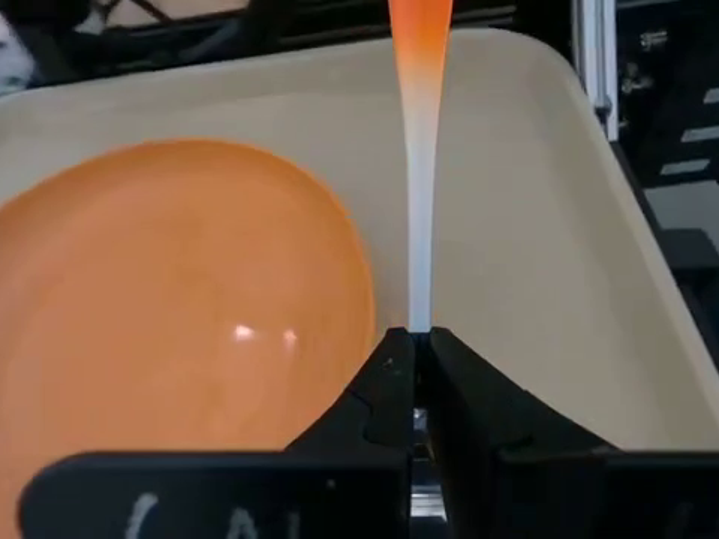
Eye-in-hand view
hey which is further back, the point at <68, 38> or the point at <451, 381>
point at <68, 38>
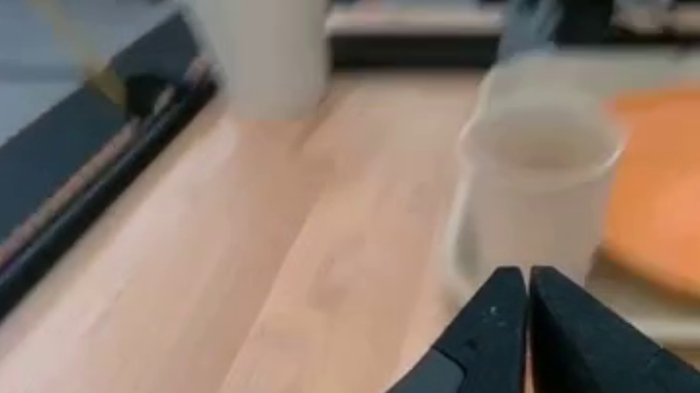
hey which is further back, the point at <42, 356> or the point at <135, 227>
point at <135, 227>
